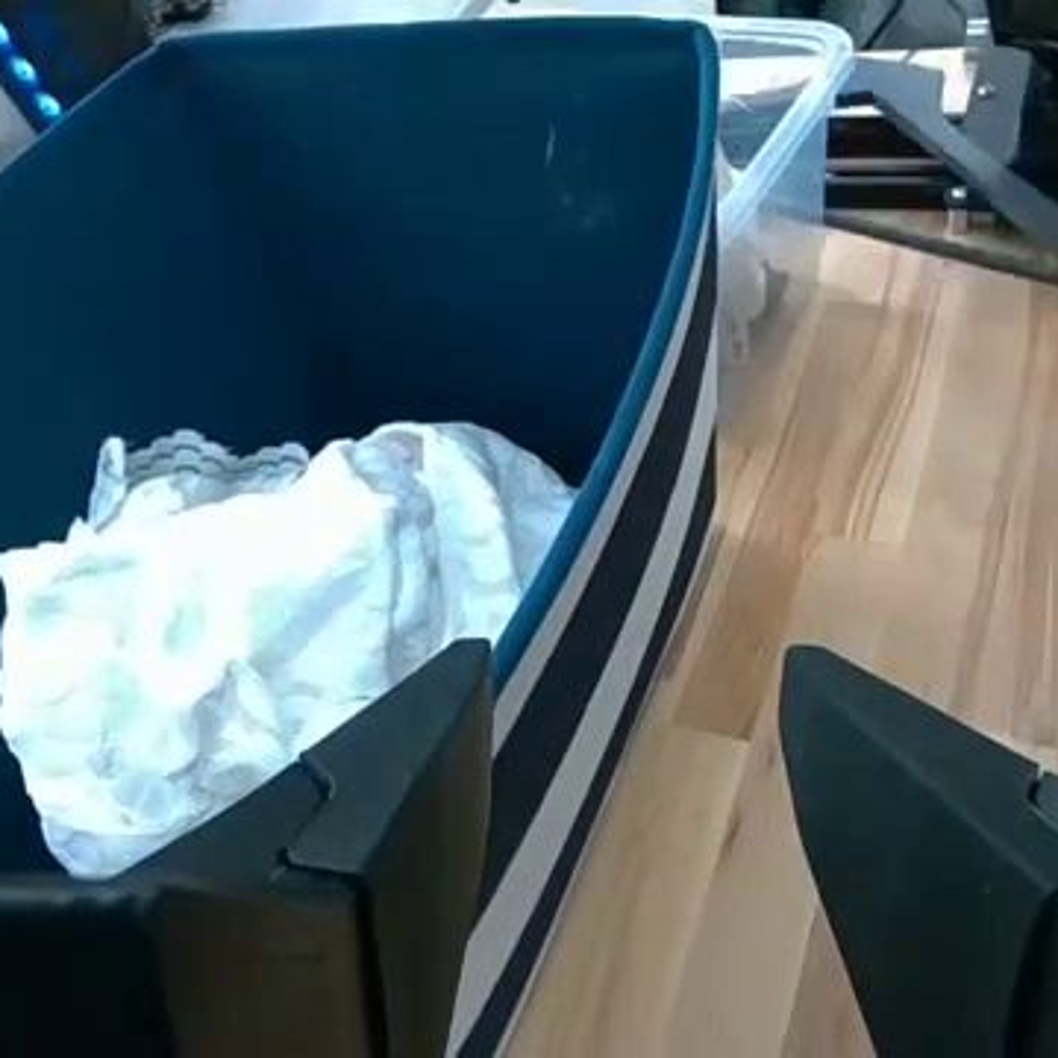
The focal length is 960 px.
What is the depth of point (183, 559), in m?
0.327
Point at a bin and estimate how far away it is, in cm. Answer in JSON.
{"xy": [312, 248], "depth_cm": 46.5}
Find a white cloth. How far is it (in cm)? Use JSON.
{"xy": [260, 583], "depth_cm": 32.8}
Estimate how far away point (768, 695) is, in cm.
46.2
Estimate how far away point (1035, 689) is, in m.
0.433
